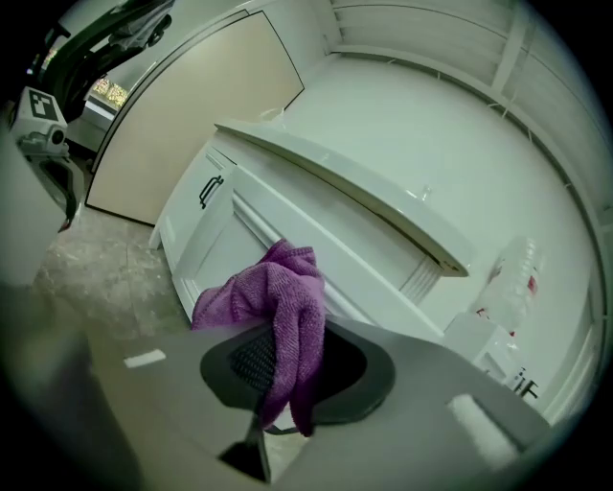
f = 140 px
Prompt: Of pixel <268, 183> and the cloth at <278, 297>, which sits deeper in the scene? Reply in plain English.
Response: Comparing the cloth at <278, 297> and pixel <268, 183>, the more distant object is pixel <268, 183>.

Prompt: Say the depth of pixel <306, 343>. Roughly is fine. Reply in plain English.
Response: The camera is separated from pixel <306, 343> by 70 mm.

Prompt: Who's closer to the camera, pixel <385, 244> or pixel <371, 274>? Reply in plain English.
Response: Between pixel <371, 274> and pixel <385, 244>, the nearer to the camera turns out to be pixel <371, 274>.

